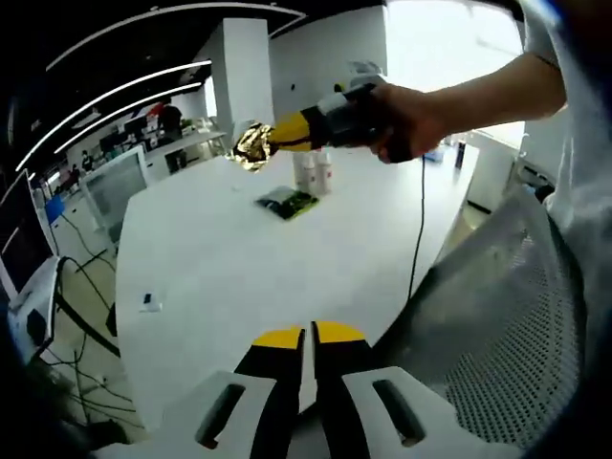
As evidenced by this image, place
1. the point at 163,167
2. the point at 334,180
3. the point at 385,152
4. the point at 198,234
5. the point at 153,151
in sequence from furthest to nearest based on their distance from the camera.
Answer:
1. the point at 153,151
2. the point at 163,167
3. the point at 334,180
4. the point at 198,234
5. the point at 385,152

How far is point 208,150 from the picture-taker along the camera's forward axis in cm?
379.8

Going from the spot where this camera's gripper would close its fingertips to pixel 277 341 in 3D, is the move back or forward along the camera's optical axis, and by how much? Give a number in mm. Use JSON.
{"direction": "back", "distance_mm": 41}

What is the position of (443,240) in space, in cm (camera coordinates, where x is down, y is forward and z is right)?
(2.4, 36.6, 28.5)

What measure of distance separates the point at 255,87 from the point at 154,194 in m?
2.536

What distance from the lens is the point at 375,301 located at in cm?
27.6

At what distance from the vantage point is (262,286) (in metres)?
0.313

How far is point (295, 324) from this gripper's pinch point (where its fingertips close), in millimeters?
155

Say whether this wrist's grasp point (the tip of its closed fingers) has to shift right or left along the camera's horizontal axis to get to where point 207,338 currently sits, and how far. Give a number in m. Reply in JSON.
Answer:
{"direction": "left", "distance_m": 0.143}

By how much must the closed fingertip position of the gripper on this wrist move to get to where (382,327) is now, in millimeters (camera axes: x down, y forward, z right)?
(82, 116, 102)

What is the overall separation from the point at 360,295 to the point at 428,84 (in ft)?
8.433

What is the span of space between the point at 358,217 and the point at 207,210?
1.334ft

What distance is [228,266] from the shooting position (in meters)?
0.351

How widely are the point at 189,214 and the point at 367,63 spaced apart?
22.29 inches

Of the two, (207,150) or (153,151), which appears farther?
(207,150)

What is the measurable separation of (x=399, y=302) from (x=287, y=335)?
237mm

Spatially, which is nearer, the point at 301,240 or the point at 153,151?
the point at 301,240

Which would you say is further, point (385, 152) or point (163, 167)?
point (163, 167)

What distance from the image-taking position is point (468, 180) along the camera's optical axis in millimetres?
638

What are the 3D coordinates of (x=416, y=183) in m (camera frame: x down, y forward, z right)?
(-0.154, 0.600, 0.356)

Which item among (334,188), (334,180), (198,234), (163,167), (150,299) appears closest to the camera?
(150,299)

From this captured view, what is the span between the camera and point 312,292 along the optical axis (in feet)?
0.984

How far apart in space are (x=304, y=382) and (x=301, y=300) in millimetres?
123

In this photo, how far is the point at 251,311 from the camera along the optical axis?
0.275 meters

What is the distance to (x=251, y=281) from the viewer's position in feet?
1.054

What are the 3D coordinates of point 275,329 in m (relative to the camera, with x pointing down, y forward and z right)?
(0.136, 0.251, -0.046)

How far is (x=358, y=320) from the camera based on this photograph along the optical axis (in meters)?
0.254
